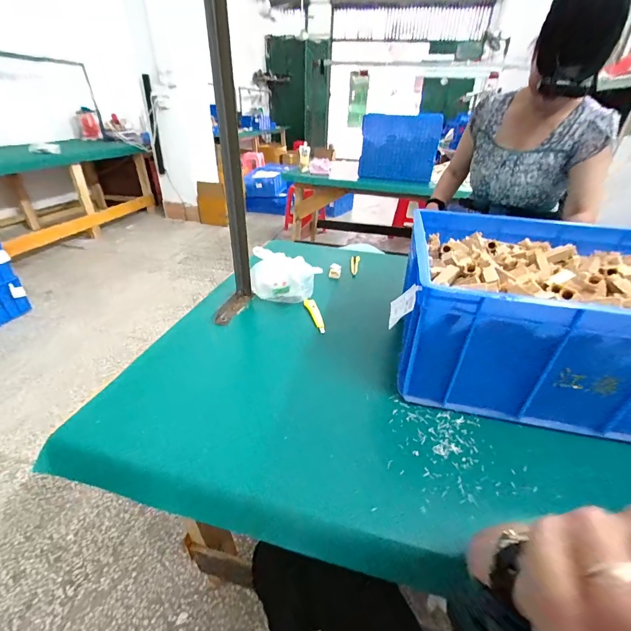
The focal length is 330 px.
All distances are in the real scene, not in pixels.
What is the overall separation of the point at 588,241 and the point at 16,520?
5.731 ft

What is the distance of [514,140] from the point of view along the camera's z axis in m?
0.949

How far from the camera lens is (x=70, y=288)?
2.196m

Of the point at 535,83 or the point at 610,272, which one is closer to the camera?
the point at 610,272

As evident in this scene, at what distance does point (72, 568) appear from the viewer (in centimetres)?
94.8

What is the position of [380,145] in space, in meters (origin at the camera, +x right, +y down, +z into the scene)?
(0.382, -0.997, 1.914)

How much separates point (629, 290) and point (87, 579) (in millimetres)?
1451

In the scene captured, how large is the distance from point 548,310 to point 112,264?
9.200ft

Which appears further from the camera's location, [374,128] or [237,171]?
[374,128]

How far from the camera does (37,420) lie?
4.462 ft

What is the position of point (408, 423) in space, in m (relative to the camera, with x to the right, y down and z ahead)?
(0.151, 0.175, 0.533)

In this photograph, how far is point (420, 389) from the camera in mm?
555

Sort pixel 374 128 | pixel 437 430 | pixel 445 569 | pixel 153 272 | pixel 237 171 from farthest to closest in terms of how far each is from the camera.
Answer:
1. pixel 153 272
2. pixel 374 128
3. pixel 237 171
4. pixel 437 430
5. pixel 445 569

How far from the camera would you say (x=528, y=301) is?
0.423 metres

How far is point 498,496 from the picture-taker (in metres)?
0.441

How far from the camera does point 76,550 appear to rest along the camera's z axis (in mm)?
985

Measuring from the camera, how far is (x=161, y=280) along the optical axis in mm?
2367

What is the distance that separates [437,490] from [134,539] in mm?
1027

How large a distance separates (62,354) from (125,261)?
42.64 inches

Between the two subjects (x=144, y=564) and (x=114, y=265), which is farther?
(x=114, y=265)

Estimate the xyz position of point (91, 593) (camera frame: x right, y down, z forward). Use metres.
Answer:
(-0.618, 0.768, 0.903)

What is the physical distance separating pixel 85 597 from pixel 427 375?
3.666ft

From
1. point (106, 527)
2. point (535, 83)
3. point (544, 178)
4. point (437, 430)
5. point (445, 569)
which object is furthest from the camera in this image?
point (106, 527)
